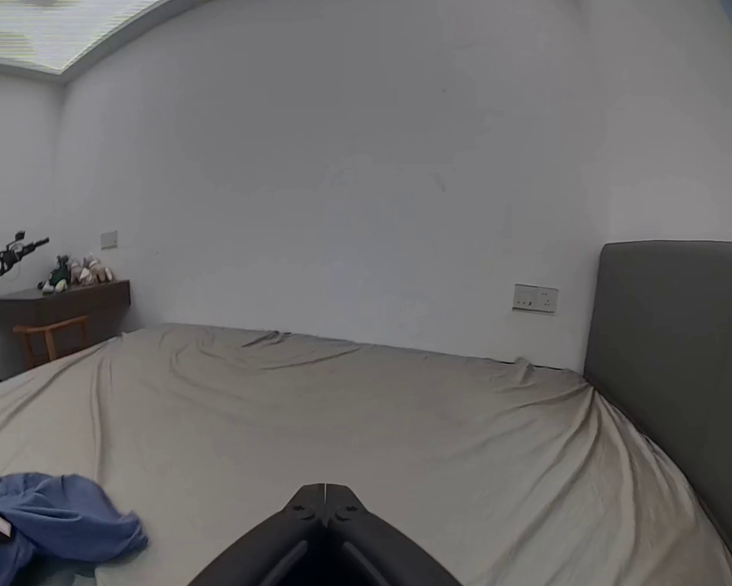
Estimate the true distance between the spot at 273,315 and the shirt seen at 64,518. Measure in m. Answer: It's about 1.213 m.
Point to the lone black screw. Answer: I can't see the lone black screw here.
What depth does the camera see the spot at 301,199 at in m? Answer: Somewhere near 1.340 m.
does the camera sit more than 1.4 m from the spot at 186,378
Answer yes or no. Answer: No
